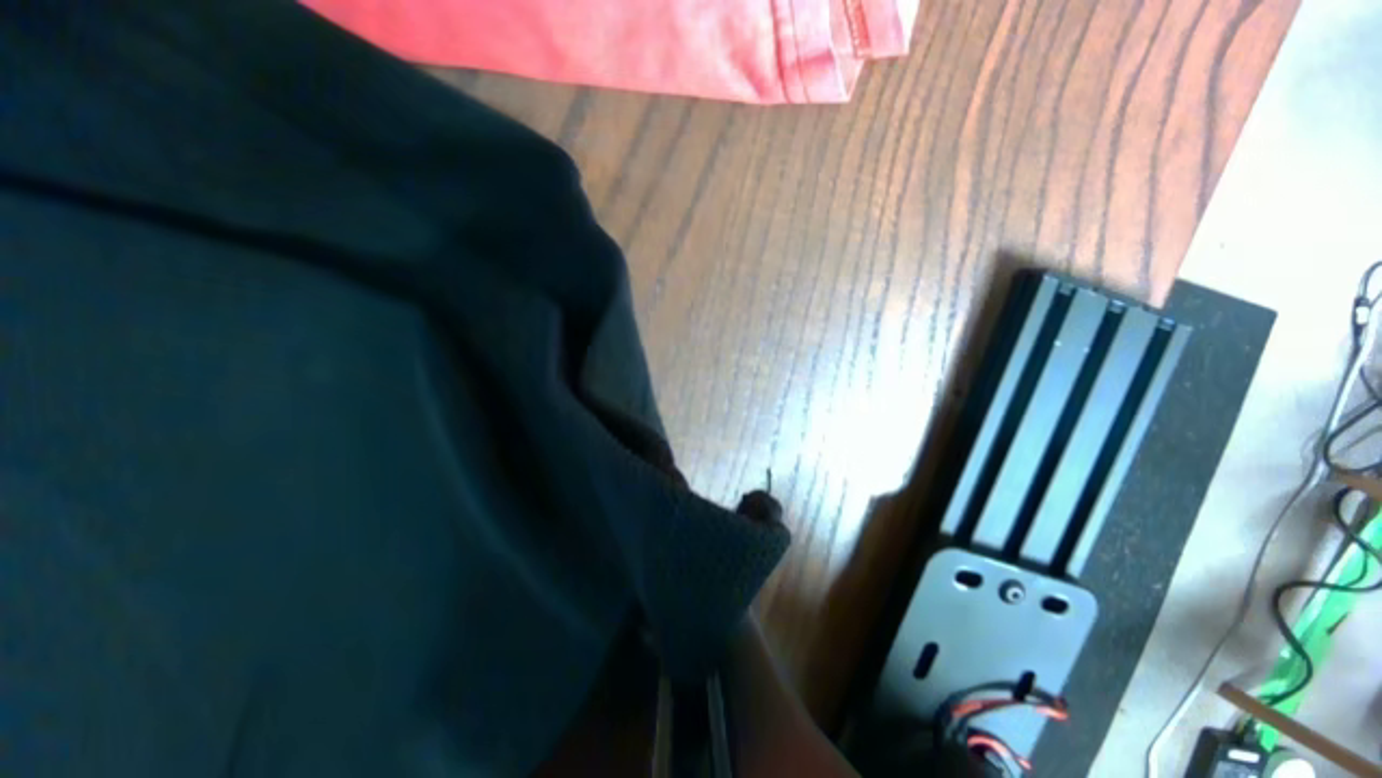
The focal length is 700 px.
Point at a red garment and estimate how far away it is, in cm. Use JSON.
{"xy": [726, 50], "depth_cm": 23.8}
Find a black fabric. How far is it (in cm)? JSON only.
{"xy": [342, 530], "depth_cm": 27.0}
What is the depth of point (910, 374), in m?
0.27
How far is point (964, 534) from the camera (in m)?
0.26
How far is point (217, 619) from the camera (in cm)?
27.6
